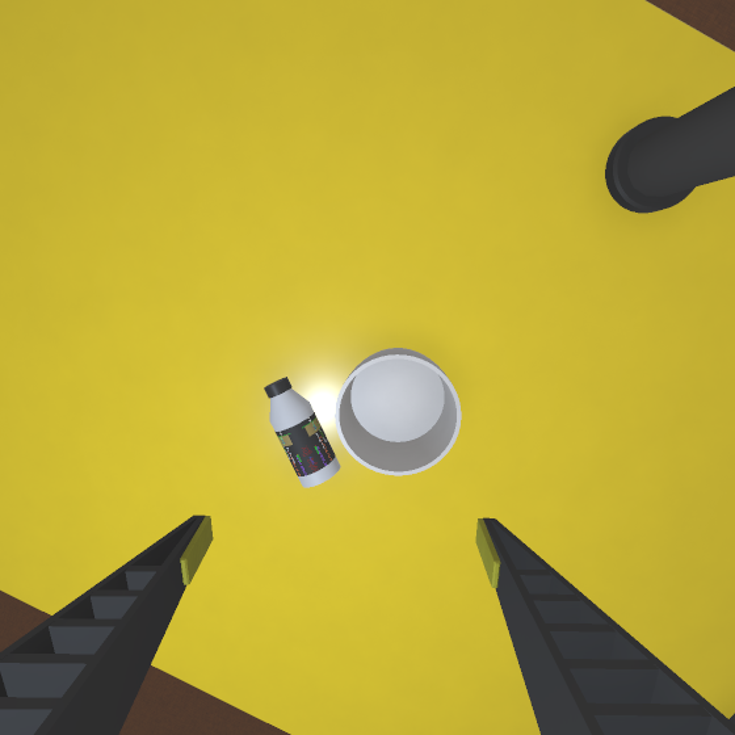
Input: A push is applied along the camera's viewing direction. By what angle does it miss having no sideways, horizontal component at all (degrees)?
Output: 12
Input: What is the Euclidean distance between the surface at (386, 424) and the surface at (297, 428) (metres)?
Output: 0.11
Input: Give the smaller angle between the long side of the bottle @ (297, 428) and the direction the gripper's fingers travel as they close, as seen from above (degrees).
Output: 65
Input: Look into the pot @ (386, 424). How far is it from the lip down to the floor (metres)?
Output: 0.07
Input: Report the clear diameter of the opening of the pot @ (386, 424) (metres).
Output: 0.12
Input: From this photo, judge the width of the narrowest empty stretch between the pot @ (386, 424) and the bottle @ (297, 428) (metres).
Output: 0.03
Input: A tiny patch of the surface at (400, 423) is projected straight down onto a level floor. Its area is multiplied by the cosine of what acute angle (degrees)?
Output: 0
